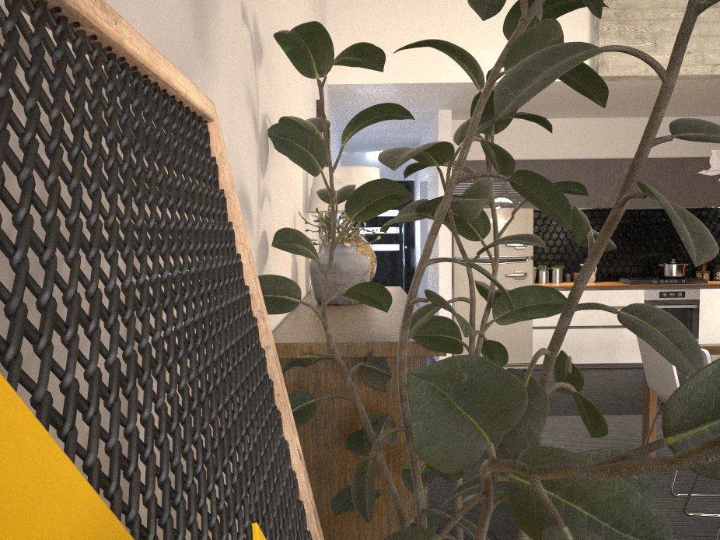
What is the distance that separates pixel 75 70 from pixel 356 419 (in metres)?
1.40

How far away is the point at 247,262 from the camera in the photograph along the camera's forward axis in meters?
0.86

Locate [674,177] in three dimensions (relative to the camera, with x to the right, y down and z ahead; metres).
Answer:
(3.39, -0.99, 7.47)

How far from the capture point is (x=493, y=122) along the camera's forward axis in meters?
1.40

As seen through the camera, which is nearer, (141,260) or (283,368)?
(141,260)

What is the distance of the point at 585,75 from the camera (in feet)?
4.04

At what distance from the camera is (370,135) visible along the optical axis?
8.91m

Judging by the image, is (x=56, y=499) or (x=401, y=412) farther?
(x=401, y=412)

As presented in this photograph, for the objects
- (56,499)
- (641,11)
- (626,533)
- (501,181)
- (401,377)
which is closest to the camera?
(56,499)

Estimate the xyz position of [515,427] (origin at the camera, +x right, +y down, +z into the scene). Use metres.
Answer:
(0.19, 0.19, 0.84)

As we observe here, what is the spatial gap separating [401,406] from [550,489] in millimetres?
536

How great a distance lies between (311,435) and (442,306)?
774 millimetres

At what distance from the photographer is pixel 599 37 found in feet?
18.8

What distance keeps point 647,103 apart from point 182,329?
734 centimetres

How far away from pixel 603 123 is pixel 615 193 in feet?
2.87

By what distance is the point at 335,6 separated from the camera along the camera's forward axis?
5.88 m

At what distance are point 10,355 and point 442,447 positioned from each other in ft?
1.23

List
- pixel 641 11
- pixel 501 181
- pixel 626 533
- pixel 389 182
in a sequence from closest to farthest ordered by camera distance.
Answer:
pixel 626 533 < pixel 389 182 < pixel 641 11 < pixel 501 181

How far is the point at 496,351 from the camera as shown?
156 centimetres

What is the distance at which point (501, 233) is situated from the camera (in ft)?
5.29

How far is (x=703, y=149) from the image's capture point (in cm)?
781

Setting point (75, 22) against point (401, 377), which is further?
point (401, 377)

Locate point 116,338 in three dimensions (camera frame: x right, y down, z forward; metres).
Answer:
(-0.14, 0.04, 0.39)
